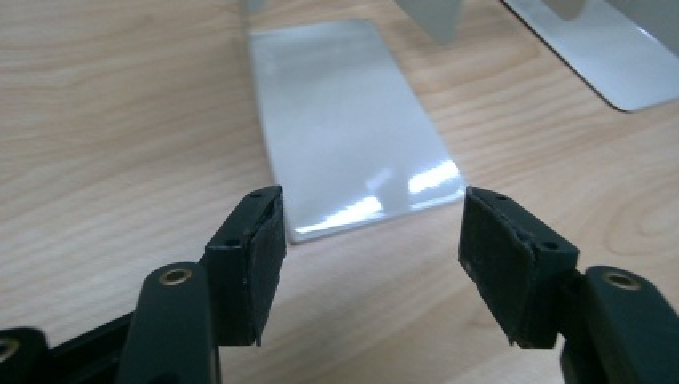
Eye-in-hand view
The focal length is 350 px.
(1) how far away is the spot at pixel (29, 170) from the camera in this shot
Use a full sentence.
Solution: In this image, the depth of the spot at pixel (29, 170) is roughly 5.6 inches.
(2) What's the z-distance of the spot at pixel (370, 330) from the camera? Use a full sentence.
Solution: The picture puts the spot at pixel (370, 330) at a depth of 4.9 inches.
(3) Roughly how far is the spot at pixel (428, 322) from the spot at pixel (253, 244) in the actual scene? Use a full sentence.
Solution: In the real scene, the spot at pixel (428, 322) and the spot at pixel (253, 244) are separated by 3.3 inches, point to point.
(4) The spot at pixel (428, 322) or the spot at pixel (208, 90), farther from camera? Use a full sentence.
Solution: Given the spot at pixel (428, 322) and the spot at pixel (208, 90), the farther one from the lens is the spot at pixel (208, 90).
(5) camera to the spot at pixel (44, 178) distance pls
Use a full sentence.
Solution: The spot at pixel (44, 178) is at a depth of 5.6 inches.
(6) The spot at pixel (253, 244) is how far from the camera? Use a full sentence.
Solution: Along the camera's viewing axis, the spot at pixel (253, 244) is 2.8 inches out.
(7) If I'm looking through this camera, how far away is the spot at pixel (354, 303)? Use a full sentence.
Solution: Judging by eye, the spot at pixel (354, 303) is 5.1 inches from the camera.
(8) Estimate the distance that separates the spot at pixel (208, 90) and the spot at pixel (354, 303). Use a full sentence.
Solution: The spot at pixel (354, 303) lies at a distance from the spot at pixel (208, 90) of about 5.0 inches.
